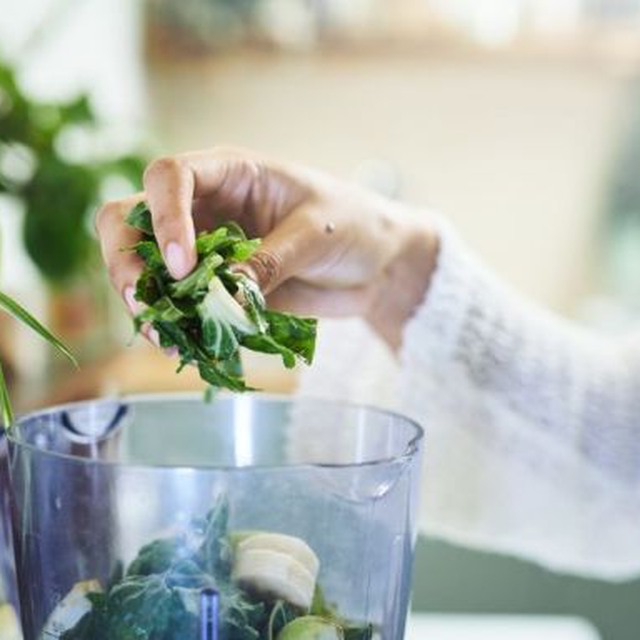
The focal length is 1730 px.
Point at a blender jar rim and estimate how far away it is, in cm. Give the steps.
Location: (232, 469)
Edge pixels: (2, 429), (422, 439)
Apparent span = sqrt((422 - 2)**2 + (439 - 429)**2) = 420 px
Actual span ~ 15.0 cm
Depth = focal length * actual span / apparent span = 1730 * 15.0 / 420 = 61.8 cm
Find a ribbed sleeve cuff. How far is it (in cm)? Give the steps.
Location: (442, 309)
Edge pixels: (405, 387), (459, 235)
Apparent span = sqrt((459 - 405)**2 + (387 - 235)**2) = 161 px
Actual span ~ 8.4 cm
Depth = focal length * actual span / apparent span = 1730 * 8.4 / 161 = 90.3 cm
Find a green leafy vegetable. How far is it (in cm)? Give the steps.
Location: (214, 307)
Edge pixels: (125, 220), (290, 367)
Apparent span = sqrt((290 - 125)**2 + (367 - 220)**2) = 221 px
Actual span ~ 7.5 cm
Depth = focal length * actual span / apparent span = 1730 * 7.5 / 221 = 58.7 cm
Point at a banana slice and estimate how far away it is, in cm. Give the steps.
Location: (282, 547)
Edge pixels: (239, 540), (319, 562)
Apparent span = sqrt((319 - 239)**2 + (562 - 540)**2) = 83 px
Actual span ~ 2.9 cm
Depth = focal length * actual span / apparent span = 1730 * 2.9 / 83 = 60.4 cm
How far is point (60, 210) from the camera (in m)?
1.283
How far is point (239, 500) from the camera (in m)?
0.584
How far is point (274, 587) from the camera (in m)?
0.591
